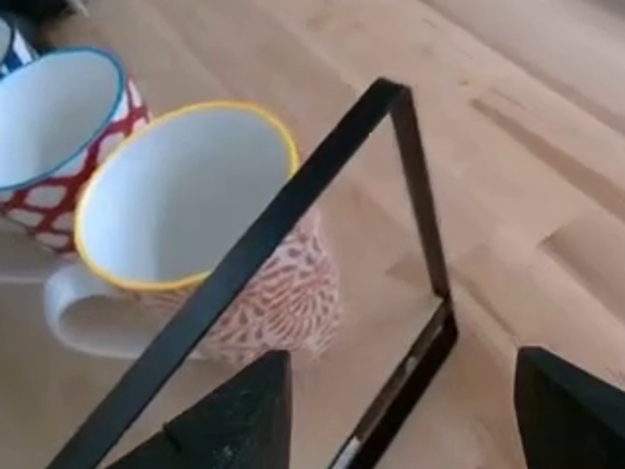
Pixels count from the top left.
Query: So how far away from us is pixel (483, 108) in this picture? Use centimeters.
Result: 41.6 cm
Query: Pick the farther one: pixel (22, 159) or pixel (229, 450).
Result: Pixel (22, 159)
Query: How far away does pixel (188, 16) sit from the point where this was shot? Use centimeters.
Result: 58.1 cm
Query: Is it pixel (249, 272) or pixel (165, 96) that's farther from the camera?
Result: Pixel (165, 96)
Query: What distance is pixel (487, 366) from the camera at? Use centimeters.
Result: 31.6 cm
